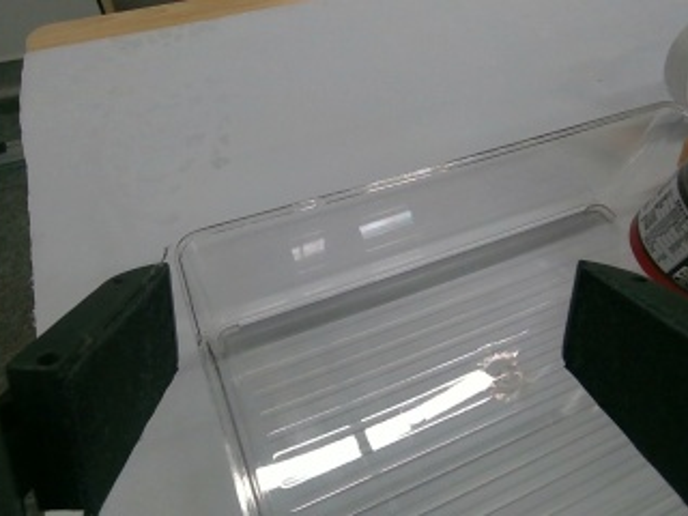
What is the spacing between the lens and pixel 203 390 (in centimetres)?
21.9

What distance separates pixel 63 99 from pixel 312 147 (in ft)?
0.63

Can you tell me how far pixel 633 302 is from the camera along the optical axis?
0.08m

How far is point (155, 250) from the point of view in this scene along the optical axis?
26.3cm

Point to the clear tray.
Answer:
[381,355]

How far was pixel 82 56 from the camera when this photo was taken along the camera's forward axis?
1.205ft

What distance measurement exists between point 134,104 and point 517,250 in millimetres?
285

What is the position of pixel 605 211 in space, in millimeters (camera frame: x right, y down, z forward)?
(163, -29, 299)

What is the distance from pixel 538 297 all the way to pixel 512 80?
0.20 m

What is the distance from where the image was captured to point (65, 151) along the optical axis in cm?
30.5

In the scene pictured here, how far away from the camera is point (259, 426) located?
21.1 centimetres

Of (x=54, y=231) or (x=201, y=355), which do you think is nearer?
(x=201, y=355)

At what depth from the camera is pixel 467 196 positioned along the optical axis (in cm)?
30.1

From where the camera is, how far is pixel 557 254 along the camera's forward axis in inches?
10.94

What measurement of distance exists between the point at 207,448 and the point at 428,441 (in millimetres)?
99

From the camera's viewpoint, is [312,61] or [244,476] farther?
[312,61]

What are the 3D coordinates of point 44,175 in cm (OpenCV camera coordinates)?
(-19.6, -5.4, 29.3)

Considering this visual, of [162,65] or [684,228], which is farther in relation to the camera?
[162,65]
